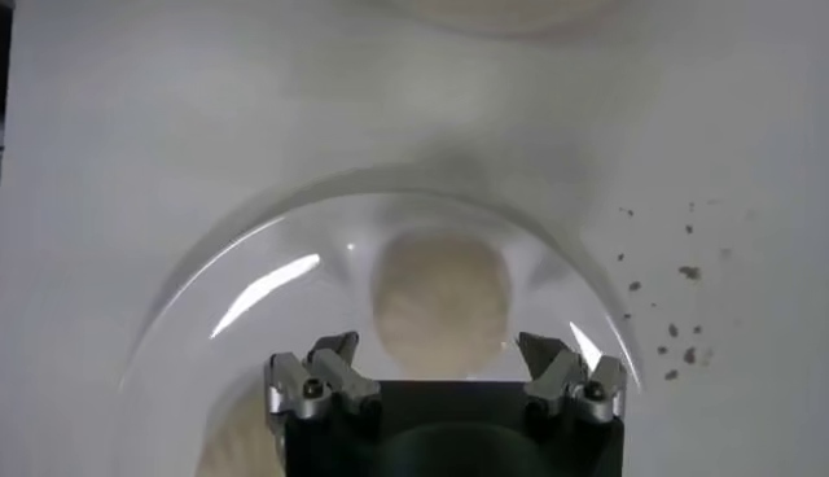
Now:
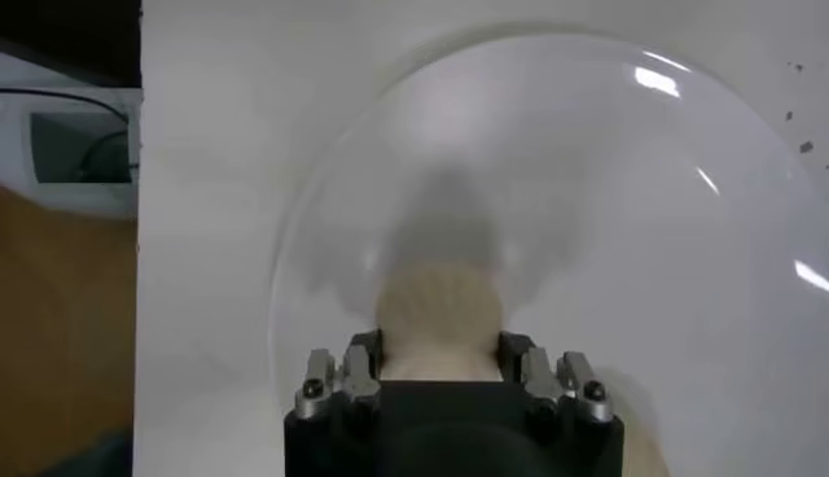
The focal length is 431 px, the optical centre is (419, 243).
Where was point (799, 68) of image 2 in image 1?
[631, 213]
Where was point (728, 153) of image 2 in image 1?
[559, 295]
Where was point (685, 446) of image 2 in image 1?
out of view
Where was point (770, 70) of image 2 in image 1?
[606, 212]
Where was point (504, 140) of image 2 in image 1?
[348, 281]
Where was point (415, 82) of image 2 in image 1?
[259, 230]
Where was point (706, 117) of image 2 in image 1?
[538, 262]
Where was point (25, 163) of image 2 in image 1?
out of view
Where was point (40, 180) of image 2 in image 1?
out of view
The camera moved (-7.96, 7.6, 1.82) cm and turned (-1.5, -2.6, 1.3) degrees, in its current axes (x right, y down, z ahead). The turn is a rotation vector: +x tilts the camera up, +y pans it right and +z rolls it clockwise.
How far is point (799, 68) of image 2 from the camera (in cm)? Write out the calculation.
Same point in image 1: (631, 213)
Lens distortion: small
Without the rotation = (631, 213) rotated by (1.5, 2.6, -1.3) degrees = (656, 196)
Parallax in x = 656 - 799 = -143 px
Pixels from centre = 656 - 419 = 237 px
Depth = (focal length * move right - pixels from centre * move ahead) / parallax = (431 * (-7.96) - 237 * 1.82) / (-143) = (-3430.76 - 431.34) / (-143) = -3862.1 / (-143) = 27.0 cm
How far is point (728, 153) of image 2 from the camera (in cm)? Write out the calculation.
Same point in image 1: (559, 295)
Lens distortion: small
Without the rotation = (559, 295) rotated by (1.5, 2.6, -1.3) degrees = (582, 281)
Parallax in x = 582 - 728 = -146 px
Pixels from centre = 582 - 419 = 163 px
Depth = (focal length * move right - pixels from centre * move ahead) / parallax = (431 * (-7.96) - 163 * 1.82) / (-146) = (-3430.76 - 296.66) / (-146) = -3727.42 / (-146) = 25.5 cm
